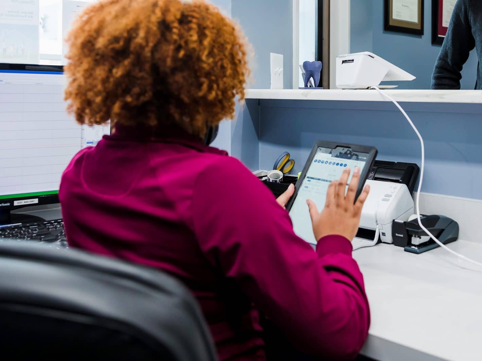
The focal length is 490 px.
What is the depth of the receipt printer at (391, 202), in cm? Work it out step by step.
Endpoints: (396, 162), (381, 242)
Actual span ≈ 20.2 cm
Span in pixels = √((396 - 381)² + (242 - 162)²) = 81 px
Depth = focal length · actual span / span in pixels = 490 · 20.2 / 81 = 122.2 cm
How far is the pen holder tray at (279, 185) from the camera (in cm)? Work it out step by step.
Endpoints: (264, 185), (297, 177)
Actual span ≈ 9.3 cm
Span in pixels = √((297 - 264)² + (185 - 177)²) = 34 px
Depth = focal length · actual span / span in pixels = 490 · 9.3 / 34 = 134.0 cm
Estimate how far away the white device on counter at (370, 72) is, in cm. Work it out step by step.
Endpoints: (335, 75), (414, 76)
Actual span ≈ 21.6 cm
Span in pixels = √((414 - 335)² + (76 - 75)²) = 79 px
Depth = focal length · actual span / span in pixels = 490 · 21.6 / 79 = 134.0 cm
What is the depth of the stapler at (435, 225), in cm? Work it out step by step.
Endpoints: (392, 241), (459, 227)
Actual span ≈ 15.7 cm
Span in pixels = √((459 - 392)² + (241 - 227)²) = 68 px
Depth = focal length · actual span / span in pixels = 490 · 15.7 / 68 = 113.1 cm
